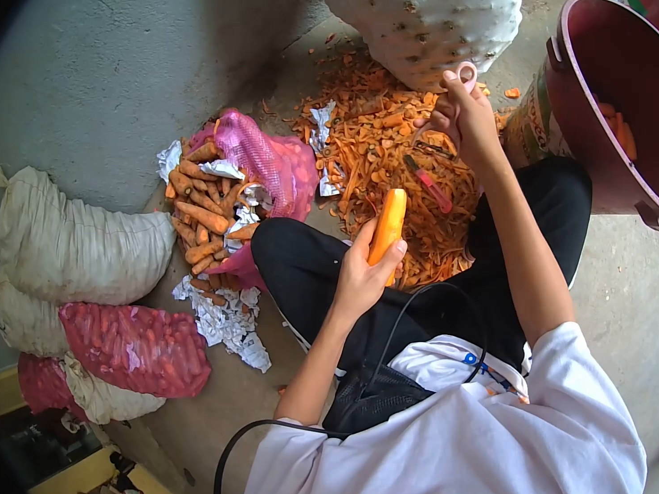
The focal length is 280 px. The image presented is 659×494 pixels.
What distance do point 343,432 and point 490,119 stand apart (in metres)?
0.438

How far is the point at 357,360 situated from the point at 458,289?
0.619ft

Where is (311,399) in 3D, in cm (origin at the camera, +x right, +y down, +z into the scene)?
(-3.0, 20.4, 32.9)

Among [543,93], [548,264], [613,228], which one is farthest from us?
[613,228]

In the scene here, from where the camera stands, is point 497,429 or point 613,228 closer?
point 497,429

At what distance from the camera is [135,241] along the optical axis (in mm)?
854

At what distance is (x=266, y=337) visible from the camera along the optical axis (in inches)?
37.45

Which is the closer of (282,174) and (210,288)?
(282,174)

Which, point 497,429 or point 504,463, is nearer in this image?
point 504,463

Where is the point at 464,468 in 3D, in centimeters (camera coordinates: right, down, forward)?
(11.1, 20.0, 16.1)

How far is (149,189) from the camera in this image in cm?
111.2

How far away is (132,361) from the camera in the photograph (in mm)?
744

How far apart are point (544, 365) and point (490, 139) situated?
0.257m

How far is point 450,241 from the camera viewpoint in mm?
676

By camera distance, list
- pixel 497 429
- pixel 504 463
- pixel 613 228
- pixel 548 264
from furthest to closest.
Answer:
pixel 613 228
pixel 548 264
pixel 497 429
pixel 504 463

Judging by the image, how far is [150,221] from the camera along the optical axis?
0.963 metres

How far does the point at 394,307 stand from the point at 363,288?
122 mm

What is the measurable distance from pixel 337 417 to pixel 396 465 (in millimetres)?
139

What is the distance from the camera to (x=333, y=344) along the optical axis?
329 millimetres

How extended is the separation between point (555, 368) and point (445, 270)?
54.7 centimetres

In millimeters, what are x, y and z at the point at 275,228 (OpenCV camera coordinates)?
(-94, -31, 465)

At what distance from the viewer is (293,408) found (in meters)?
0.324

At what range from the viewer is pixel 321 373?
332 mm
